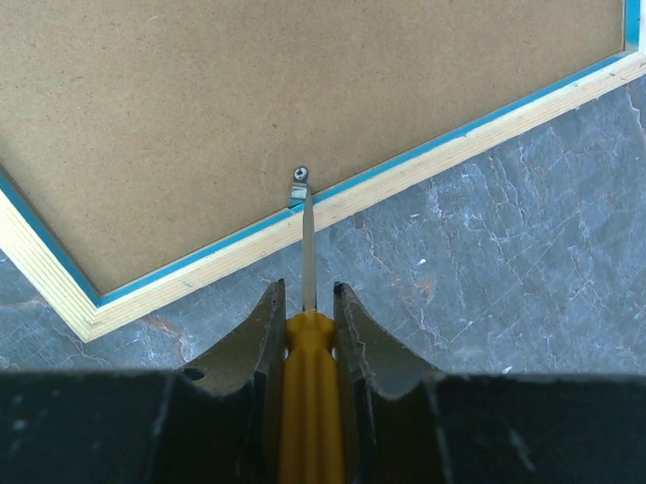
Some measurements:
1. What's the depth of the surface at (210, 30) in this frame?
That's 6.9 inches.
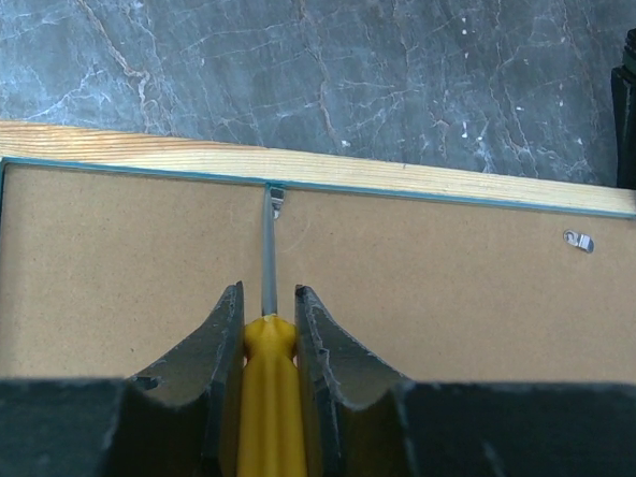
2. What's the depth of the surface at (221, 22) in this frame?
That's 8.9 inches.
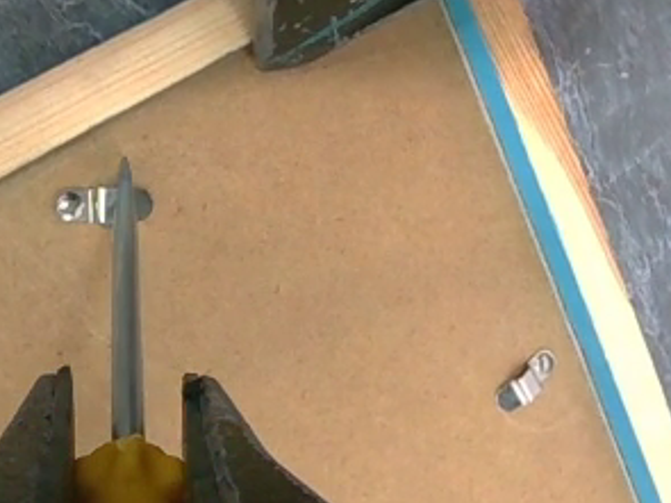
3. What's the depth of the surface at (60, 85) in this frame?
That's 8.1 inches.
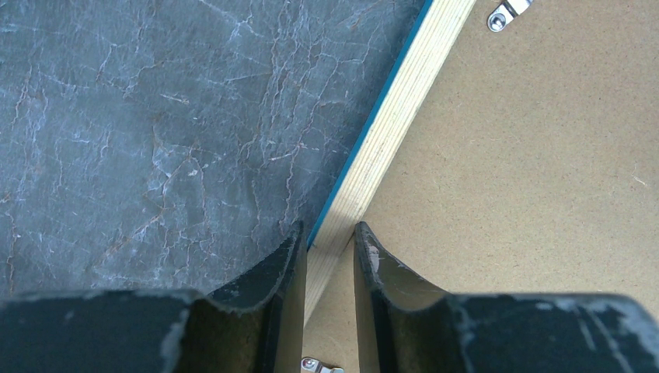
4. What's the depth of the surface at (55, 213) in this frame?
That's 6.2 inches.
